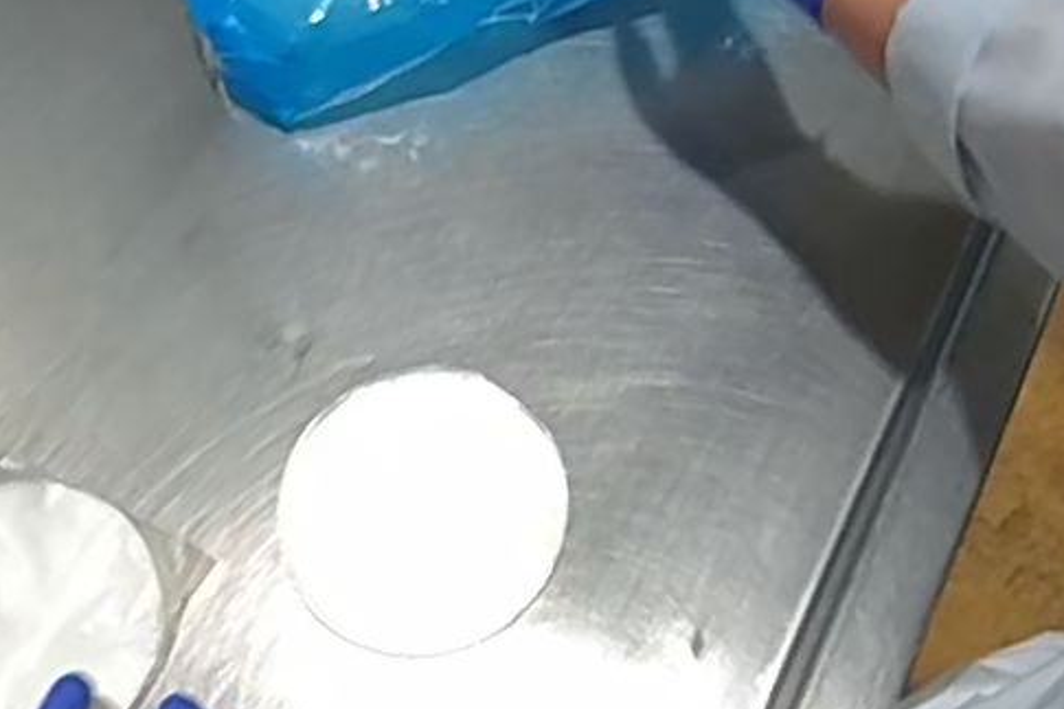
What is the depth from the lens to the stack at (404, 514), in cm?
56.2
